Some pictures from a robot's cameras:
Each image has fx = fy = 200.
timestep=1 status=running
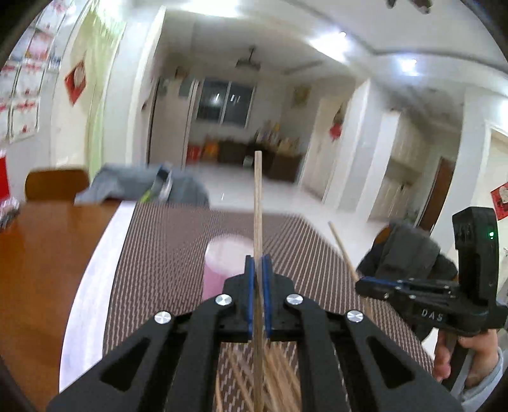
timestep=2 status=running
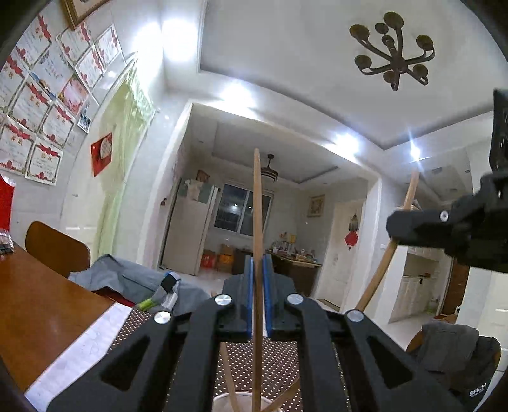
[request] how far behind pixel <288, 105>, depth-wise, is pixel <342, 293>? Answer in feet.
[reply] About 3.3 ft.
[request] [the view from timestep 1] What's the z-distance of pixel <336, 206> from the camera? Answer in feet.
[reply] About 9.9 ft.
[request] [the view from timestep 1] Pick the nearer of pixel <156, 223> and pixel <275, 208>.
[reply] Pixel <156, 223>.
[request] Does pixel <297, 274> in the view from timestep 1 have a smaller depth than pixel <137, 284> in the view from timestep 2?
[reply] Yes.
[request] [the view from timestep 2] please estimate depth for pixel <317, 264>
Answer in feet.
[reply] About 11.7 ft.
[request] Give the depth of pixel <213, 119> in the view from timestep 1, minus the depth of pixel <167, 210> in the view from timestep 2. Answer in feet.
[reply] 4.1 ft.
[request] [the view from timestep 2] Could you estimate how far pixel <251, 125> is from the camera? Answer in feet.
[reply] About 7.7 ft.
